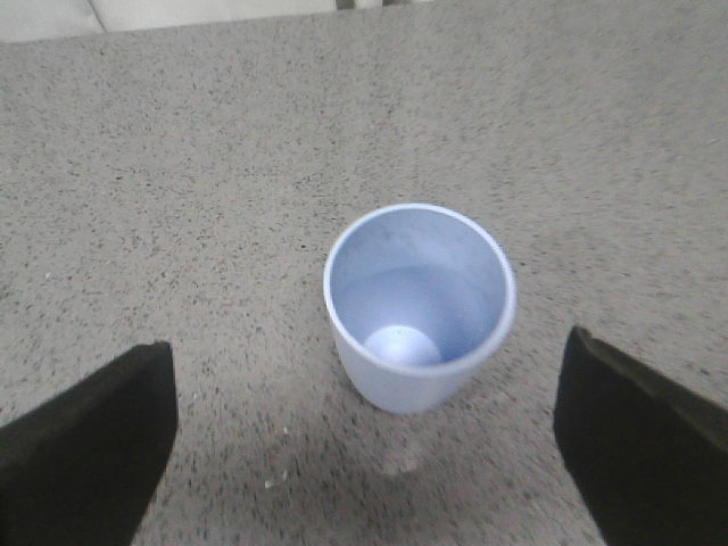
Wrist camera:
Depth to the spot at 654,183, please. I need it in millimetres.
Maybe 397 millimetres.
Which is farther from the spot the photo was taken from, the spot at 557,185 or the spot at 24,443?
The spot at 557,185, it's more distant.
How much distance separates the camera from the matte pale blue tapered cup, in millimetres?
312 millimetres.
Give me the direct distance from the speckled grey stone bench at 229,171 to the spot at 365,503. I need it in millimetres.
That's roughly 234 millimetres.
